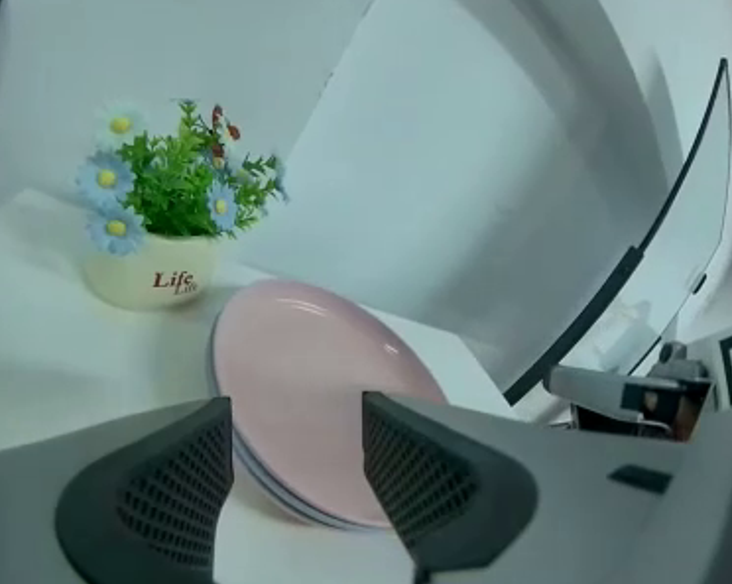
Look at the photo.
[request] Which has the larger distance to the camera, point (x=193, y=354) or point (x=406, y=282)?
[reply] Point (x=406, y=282) lies farther out.
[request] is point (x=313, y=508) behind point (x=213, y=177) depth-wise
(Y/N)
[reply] N
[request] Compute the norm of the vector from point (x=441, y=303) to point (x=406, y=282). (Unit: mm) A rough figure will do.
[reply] Around 168 millimetres, point to point.
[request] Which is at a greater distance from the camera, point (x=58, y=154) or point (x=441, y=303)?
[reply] Point (x=441, y=303) is further.
